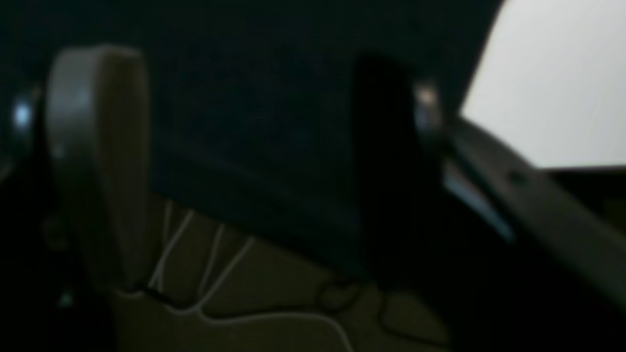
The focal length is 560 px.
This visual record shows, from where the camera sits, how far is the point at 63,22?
14.9 cm

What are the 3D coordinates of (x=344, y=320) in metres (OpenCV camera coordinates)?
(0.047, 0.237, 0.963)

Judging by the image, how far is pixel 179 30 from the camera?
0.157m

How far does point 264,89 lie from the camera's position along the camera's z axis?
0.163 metres

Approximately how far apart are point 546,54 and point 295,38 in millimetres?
83

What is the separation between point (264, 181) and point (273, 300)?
2.628ft

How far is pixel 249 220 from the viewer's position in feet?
0.525

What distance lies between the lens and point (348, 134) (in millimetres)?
168

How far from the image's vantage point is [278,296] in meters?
0.938

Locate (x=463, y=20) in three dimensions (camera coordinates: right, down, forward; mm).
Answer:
(46, -49, 180)

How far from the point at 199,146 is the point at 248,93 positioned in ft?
0.069

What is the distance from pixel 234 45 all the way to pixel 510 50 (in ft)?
0.290

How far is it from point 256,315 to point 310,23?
814mm

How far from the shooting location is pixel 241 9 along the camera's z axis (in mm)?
162

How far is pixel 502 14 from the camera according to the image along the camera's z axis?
18.5 centimetres

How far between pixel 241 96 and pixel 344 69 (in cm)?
3.2

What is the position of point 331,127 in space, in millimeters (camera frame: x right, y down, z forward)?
(5, -14, 167)

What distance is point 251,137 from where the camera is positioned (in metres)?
0.161
